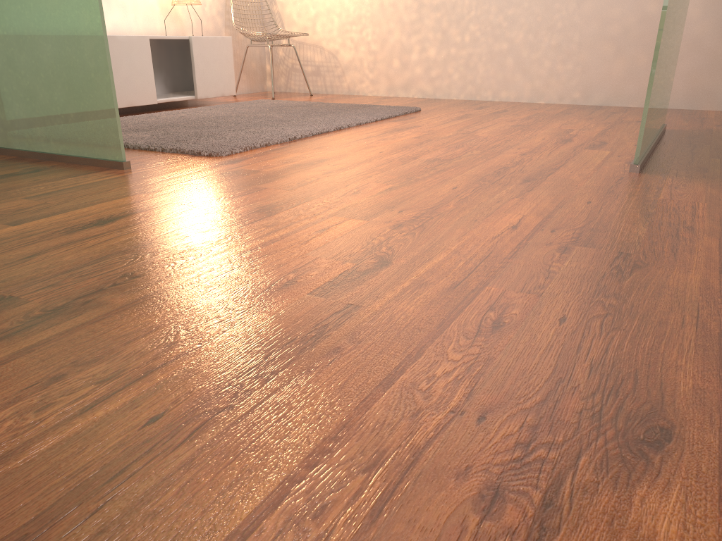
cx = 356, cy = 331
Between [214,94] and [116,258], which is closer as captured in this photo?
[116,258]

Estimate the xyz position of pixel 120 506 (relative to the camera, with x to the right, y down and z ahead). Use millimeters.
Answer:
(-232, 172, 610)

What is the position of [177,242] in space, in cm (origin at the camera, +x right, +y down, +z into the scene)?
(-40, -20, 141)

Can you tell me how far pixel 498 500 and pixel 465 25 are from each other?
4.74m

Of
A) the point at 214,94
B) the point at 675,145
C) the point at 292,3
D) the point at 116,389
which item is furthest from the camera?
the point at 292,3

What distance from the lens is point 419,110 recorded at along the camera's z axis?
4.06 meters

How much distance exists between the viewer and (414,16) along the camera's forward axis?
4.77 metres

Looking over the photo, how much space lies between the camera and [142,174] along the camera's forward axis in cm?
212

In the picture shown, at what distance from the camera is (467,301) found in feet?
3.58

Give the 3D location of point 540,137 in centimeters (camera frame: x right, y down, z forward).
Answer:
(88, -92, 296)

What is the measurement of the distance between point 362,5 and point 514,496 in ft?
16.8

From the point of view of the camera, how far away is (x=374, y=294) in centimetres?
112

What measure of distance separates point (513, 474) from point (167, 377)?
469mm

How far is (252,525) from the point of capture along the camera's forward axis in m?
0.59

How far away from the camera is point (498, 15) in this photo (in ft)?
14.8

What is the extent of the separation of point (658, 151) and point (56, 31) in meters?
2.33

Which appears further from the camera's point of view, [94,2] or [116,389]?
[94,2]

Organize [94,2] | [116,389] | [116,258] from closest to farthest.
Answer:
[116,389] < [116,258] < [94,2]

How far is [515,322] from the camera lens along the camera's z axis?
3.31ft

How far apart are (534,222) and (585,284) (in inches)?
17.4

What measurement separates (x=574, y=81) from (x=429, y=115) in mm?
1363

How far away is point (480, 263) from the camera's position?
50.2 inches

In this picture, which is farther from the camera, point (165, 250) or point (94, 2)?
point (94, 2)
